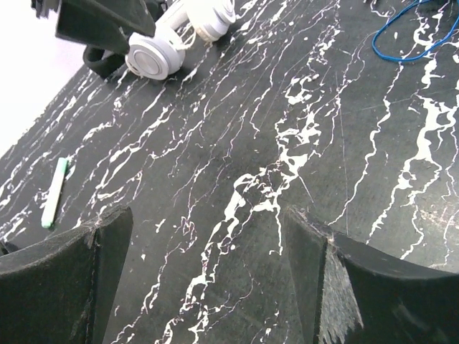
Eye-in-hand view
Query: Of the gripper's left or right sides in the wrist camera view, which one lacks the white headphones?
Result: Right
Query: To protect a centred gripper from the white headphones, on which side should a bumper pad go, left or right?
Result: Left
